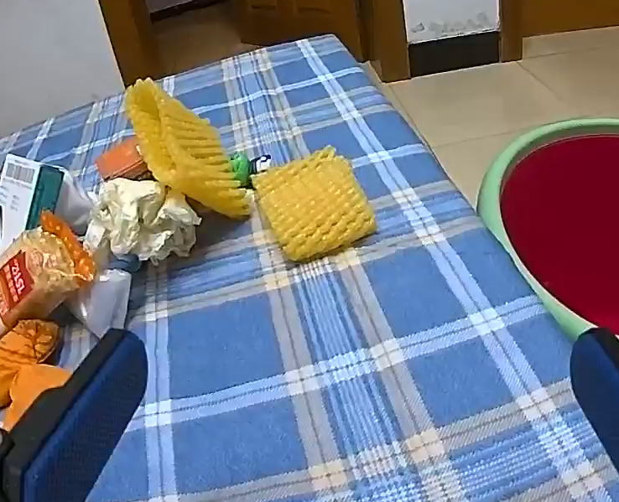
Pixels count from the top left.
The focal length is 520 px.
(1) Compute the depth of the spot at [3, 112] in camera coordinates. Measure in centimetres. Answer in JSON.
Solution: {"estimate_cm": 161.9}
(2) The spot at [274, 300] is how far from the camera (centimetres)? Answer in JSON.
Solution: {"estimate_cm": 26.1}
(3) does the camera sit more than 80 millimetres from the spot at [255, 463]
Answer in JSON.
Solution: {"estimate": true}
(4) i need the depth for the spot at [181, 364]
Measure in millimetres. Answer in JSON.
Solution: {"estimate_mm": 240}
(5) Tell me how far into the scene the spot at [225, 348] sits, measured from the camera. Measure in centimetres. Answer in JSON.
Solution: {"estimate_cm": 24.3}
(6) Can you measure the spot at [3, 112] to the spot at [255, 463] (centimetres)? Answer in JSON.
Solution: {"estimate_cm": 189.8}
